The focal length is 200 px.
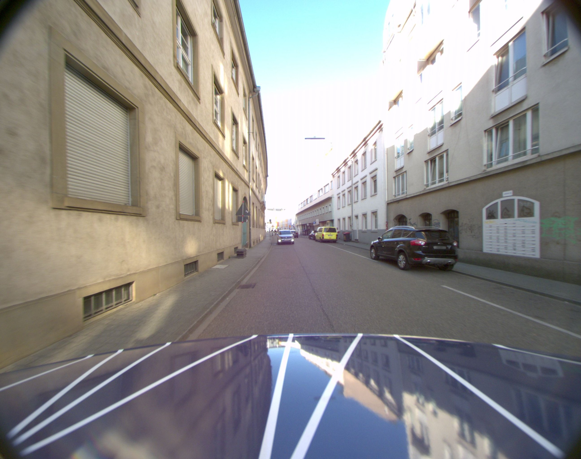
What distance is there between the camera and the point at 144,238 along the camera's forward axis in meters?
4.40

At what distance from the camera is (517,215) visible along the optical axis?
21.7 ft

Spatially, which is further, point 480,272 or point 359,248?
point 359,248

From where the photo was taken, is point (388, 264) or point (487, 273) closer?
point (487, 273)

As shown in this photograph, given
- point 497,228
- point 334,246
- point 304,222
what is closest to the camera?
point 497,228

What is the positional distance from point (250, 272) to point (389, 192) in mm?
12316

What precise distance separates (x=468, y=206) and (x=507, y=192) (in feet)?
5.13

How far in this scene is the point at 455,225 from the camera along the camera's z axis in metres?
9.67

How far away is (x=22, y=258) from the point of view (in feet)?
7.94

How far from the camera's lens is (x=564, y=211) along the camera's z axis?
550cm

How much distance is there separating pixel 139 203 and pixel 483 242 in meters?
11.2

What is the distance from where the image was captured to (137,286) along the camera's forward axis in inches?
164

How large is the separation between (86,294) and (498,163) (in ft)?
38.5

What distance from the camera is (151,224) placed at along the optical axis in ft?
15.2

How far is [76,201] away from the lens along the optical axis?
3.20 m

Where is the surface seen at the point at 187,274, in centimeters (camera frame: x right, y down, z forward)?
(-327, 134, 639)

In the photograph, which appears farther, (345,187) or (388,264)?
(345,187)

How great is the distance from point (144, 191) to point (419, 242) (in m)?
8.23

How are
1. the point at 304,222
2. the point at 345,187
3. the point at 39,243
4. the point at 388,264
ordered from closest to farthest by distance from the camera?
the point at 39,243
the point at 388,264
the point at 345,187
the point at 304,222

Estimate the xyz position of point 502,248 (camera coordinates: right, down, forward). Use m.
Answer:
(7.36, 0.58, 7.12)

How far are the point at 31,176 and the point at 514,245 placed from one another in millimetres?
11424

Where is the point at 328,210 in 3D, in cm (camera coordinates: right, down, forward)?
(595, -342, 3320)

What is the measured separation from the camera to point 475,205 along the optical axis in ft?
26.7
